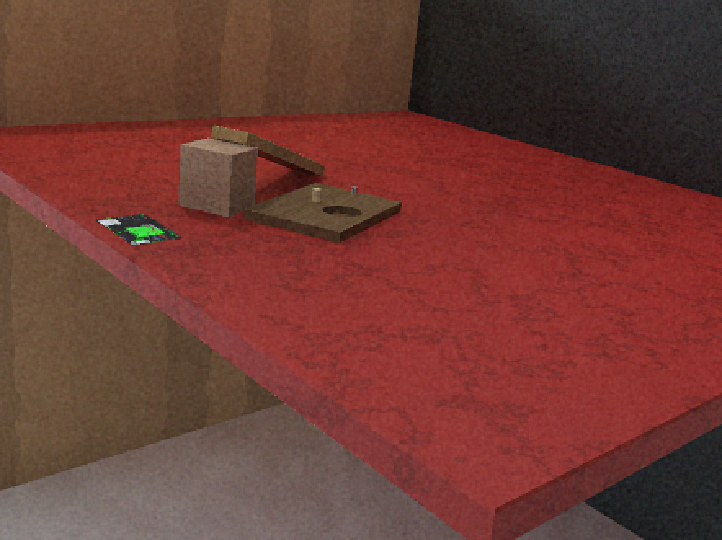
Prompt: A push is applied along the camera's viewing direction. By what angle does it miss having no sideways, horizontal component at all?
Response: about 70°

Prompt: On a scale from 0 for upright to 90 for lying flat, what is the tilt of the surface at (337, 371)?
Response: about 90°

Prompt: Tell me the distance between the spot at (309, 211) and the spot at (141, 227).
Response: about 18 centimeters

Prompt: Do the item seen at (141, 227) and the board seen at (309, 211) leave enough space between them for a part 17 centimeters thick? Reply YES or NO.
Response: NO

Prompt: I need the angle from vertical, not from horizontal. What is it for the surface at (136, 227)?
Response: about 90°

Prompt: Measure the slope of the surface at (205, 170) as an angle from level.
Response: about 90°

